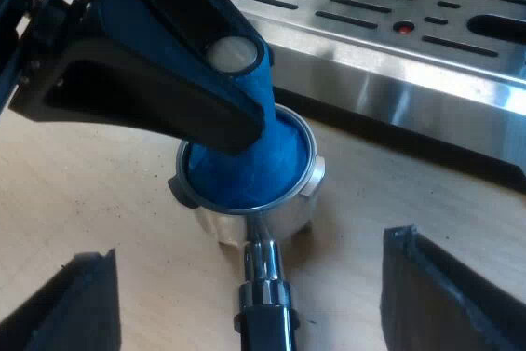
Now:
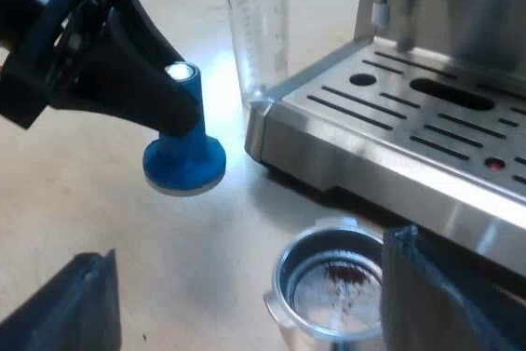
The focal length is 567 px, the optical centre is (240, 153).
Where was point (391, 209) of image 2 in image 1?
[305, 94]
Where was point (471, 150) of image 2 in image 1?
[379, 17]
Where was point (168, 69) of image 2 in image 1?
moved
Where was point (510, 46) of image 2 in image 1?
out of view
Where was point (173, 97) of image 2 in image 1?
moved
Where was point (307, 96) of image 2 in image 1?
out of view
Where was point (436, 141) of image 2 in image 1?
[343, 13]
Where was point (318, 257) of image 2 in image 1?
hidden
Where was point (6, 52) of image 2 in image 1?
out of view
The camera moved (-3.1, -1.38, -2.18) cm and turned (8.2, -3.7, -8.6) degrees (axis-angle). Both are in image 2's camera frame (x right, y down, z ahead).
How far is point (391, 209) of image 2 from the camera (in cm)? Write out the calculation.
Same point in image 1: (305, 94)
Lens distortion: small
With the camera's turn undone = (305, 94) rotated by (-8.2, 3.7, 8.6) degrees = (344, 188)
Shift in x = 344 − 391 = -47 px
Pixels from centre = 344 − 240 = 104 px
Depth = (focal length × move right − pixels from centre × move ahead) / shift = (567 × (-3.1) − 104 × (-2.18)) / (-47) = (-1757.7 − (-226.72)) / (-47) = -1530.98 / (-47) = 32.6 cm
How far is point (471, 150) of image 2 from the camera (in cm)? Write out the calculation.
Same point in image 1: (379, 17)
Lens distortion: small
With the camera's turn undone = (379, 17) rotated by (-8.2, 3.7, 8.6) degrees = (428, 123)
Shift in x = 428 − 471 = -43 px
Pixels from centre = 428 − 240 = 188 px
Depth = (focal length × move right − pixels from centre × move ahead) / shift = (567 × (-3.1) − 188 × (-2.18)) / (-43) = (-1757.7 − (-409.84)) / (-43) = -1347.86 / (-43) = 31.3 cm
